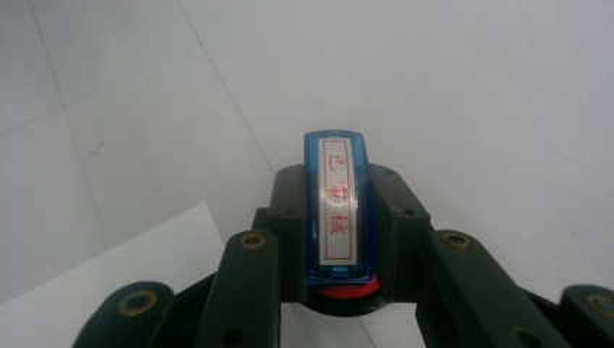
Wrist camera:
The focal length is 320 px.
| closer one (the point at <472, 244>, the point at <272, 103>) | point at <472, 244> |
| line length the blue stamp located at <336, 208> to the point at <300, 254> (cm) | 2 |
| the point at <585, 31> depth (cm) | 19 |
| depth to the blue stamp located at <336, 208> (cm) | 9 |
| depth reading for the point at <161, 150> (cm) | 18 |
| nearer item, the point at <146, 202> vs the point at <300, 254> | point at <300, 254> |
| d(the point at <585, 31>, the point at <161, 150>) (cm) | 26 |
